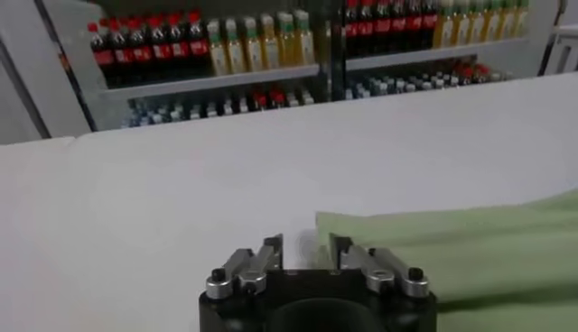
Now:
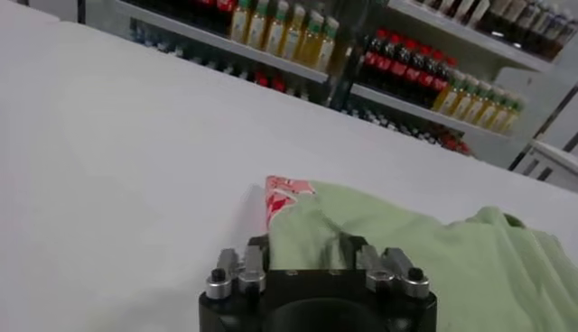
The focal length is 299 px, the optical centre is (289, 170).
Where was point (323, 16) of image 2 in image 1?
[291, 13]
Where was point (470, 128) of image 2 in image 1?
[481, 47]
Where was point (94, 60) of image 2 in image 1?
[118, 161]
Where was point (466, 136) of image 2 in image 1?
[480, 57]
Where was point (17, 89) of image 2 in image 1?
[74, 219]
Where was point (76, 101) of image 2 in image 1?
[120, 206]
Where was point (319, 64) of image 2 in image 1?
[306, 59]
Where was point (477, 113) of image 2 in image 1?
[481, 29]
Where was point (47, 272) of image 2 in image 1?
out of view
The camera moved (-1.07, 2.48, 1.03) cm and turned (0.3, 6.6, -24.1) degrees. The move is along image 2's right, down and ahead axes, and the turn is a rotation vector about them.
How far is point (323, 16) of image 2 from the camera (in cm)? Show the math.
Same point in image 1: (291, 13)
Lens distortion: small
Corrected for the turn = (291, 13) rotated by (-0.3, -6.6, 24.1) degrees = (321, 23)
Disparity in y = 23 - 16 = 7 px, too small to triangulate
Depth by eye: about 125.5 cm
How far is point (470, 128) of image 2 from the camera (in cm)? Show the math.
Same point in image 1: (481, 47)
Lens distortion: small
Corrected for the turn = (481, 47) rotated by (-0.3, -6.6, 24.1) degrees = (466, 133)
Disparity in y = 133 - 128 = 5 px, too small to triangulate
Depth by eye: about 140.3 cm
